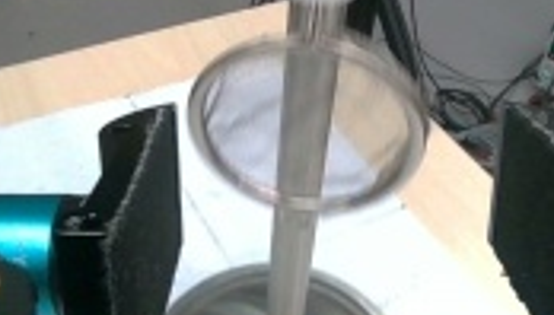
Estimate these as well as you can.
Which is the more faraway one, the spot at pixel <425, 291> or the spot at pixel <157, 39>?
The spot at pixel <157, 39>
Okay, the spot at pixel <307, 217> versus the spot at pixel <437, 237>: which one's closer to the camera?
The spot at pixel <307, 217>
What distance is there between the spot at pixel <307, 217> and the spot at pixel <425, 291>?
0.179 m
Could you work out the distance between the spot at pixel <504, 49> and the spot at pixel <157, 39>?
1.404 m
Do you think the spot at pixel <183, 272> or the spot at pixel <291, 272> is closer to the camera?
The spot at pixel <291, 272>
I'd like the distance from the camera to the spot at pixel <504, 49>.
1.832 m
